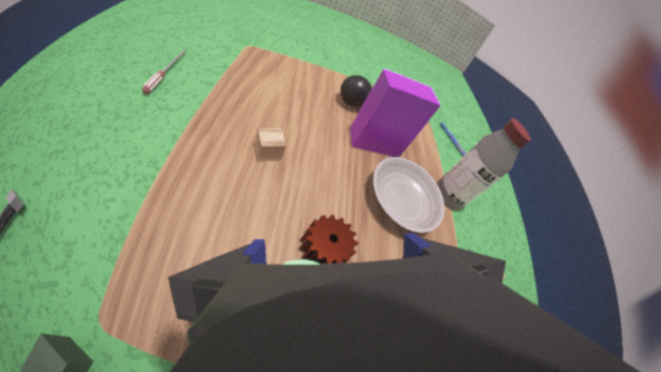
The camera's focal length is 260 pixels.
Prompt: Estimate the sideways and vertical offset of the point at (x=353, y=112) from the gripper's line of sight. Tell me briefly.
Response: Move the gripper 3.6 cm right and 11.6 cm up.

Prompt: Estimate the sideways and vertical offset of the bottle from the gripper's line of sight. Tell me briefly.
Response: Move the gripper 16.1 cm right and 4.6 cm up.

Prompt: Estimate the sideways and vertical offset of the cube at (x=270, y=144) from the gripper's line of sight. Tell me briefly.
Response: Move the gripper 5.2 cm left and 6.6 cm up.

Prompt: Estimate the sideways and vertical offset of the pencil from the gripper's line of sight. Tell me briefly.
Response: Move the gripper 20.6 cm right and 8.8 cm up.

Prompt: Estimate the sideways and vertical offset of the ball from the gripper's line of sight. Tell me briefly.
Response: Move the gripper 3.7 cm right and 13.9 cm up.

